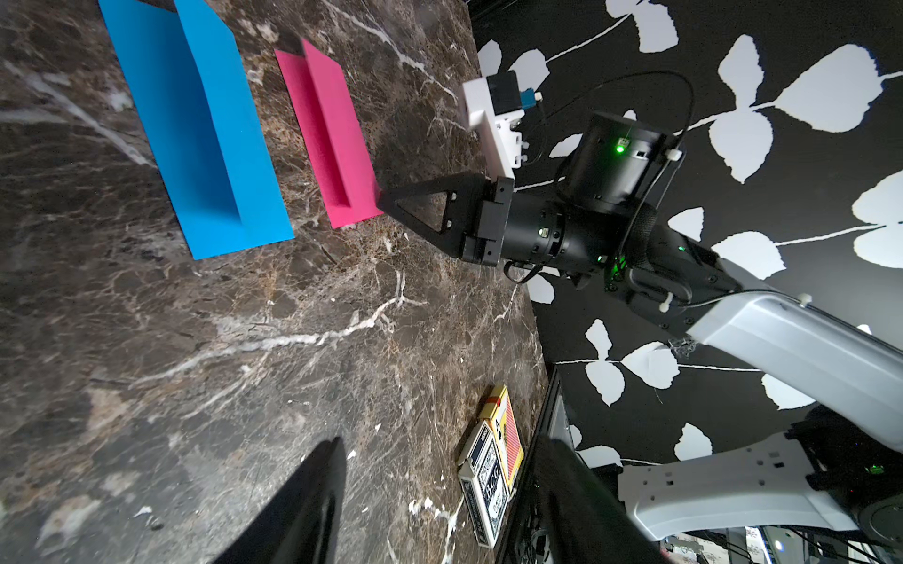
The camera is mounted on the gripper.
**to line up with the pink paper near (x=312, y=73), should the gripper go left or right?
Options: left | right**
left

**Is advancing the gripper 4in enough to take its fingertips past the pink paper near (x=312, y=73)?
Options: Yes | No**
No

